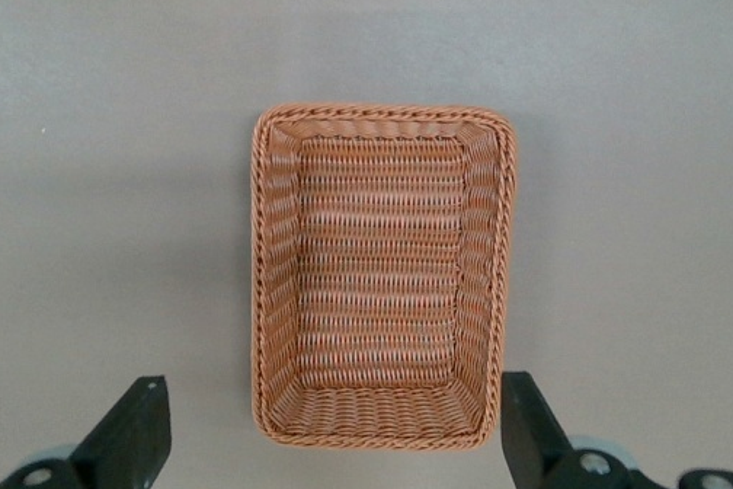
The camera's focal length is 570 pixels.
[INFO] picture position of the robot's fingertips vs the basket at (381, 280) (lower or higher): lower
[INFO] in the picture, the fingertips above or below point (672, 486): above
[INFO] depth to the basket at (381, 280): 23.3 inches
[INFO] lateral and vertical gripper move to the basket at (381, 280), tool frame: right 0.9 inches; down 3.8 inches
